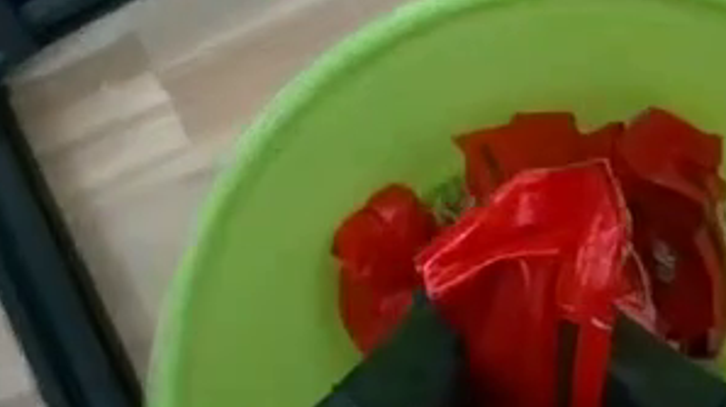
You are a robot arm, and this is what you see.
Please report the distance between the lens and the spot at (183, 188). 10.1 inches
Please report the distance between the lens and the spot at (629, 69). 5.9 inches
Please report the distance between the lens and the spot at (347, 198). 6.5 inches
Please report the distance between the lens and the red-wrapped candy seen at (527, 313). 3.4 inches
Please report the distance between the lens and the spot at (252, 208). 5.6 inches
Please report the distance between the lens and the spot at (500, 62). 5.9 inches
